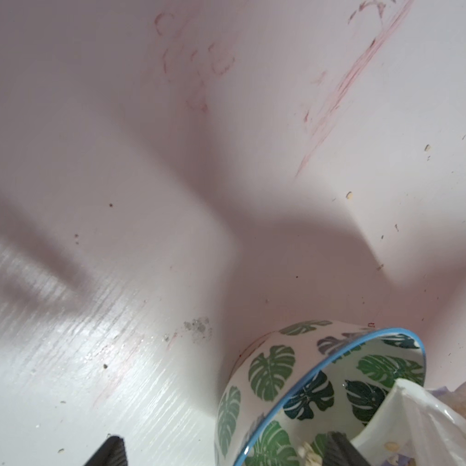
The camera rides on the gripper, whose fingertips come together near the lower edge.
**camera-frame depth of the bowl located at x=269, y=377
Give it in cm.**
About 12.1 cm.

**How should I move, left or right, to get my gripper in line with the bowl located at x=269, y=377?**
That's right.

